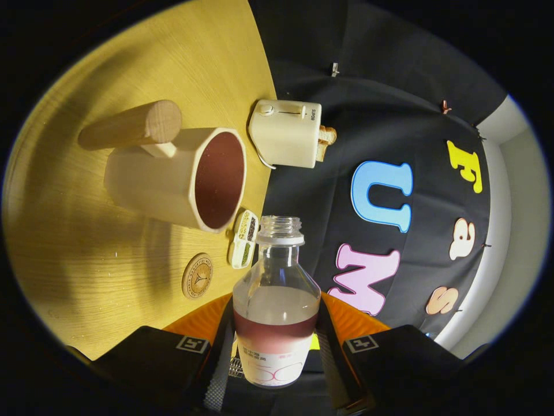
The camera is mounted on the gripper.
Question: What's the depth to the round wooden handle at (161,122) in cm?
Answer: 5.1

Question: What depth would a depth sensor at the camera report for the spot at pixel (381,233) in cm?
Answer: 67.5

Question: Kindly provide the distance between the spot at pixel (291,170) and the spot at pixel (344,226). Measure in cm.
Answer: 32.7

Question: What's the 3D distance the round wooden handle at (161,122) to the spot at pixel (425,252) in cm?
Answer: 95.7

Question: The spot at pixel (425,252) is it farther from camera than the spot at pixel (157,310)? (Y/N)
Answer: Y

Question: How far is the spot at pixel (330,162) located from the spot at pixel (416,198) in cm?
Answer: 43.3

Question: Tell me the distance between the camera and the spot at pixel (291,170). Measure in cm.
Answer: 74.2

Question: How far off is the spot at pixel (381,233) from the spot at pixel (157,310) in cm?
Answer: 76.4

